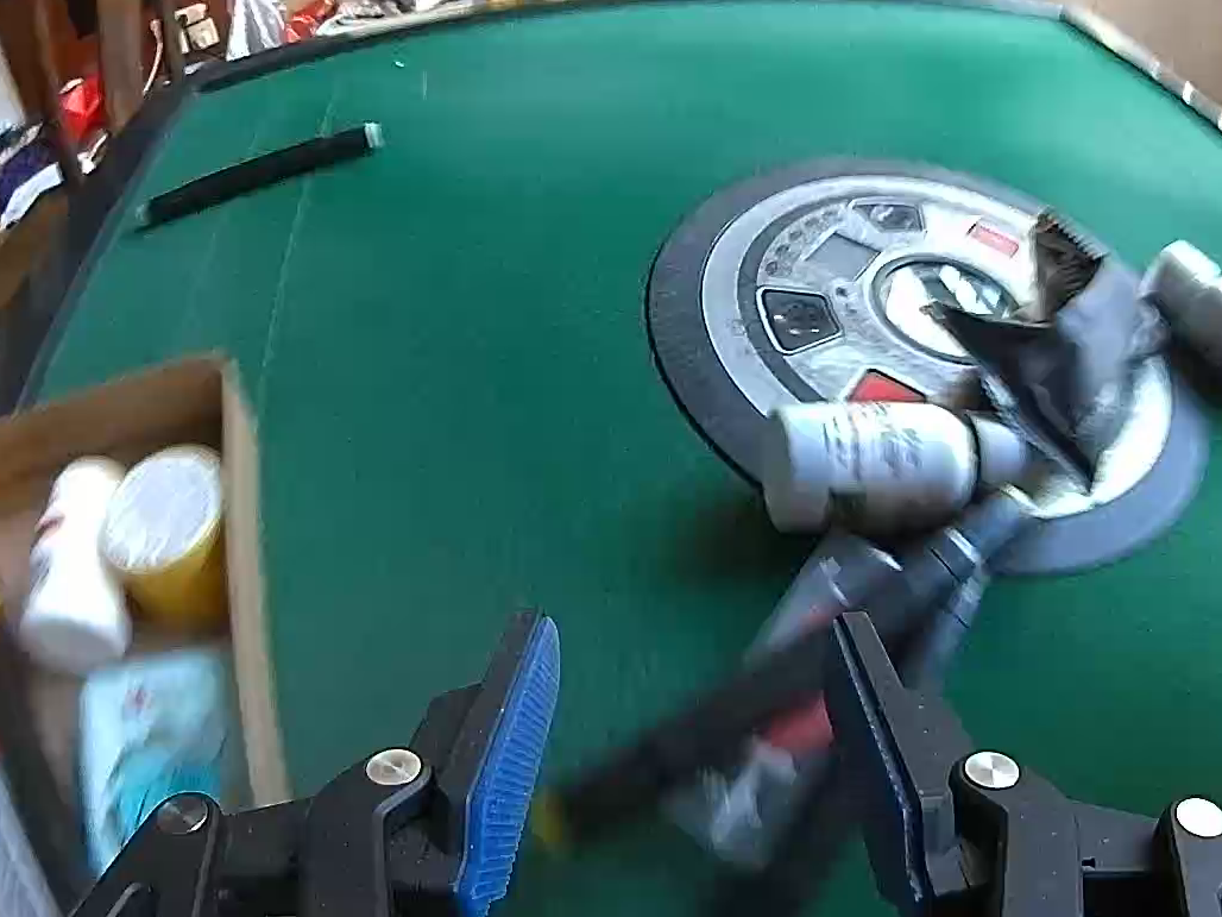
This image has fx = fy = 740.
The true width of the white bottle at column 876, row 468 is 3.5 cm.
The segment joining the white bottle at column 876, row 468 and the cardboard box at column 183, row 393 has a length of 21.2 cm.
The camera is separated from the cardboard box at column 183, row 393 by 19.6 cm.
